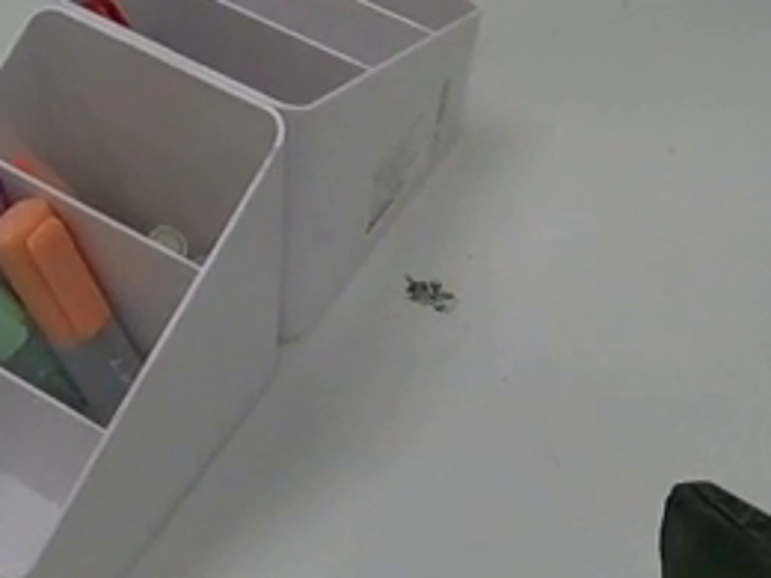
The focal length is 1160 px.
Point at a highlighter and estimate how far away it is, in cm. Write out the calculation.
Position in the image: (40, 259)
Edge pixels: (38, 326), (99, 288)
Apparent size = sqrt((99 - 38)^2 + (326 - 288)^2) = 72 px
Real size ≈ 2.2 cm
Depth = focal length * real size / apparent size = 1160 * 2.2 / 72 = 35.4 cm
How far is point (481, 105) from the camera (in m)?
0.532
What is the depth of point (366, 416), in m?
0.443
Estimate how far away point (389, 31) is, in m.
0.431
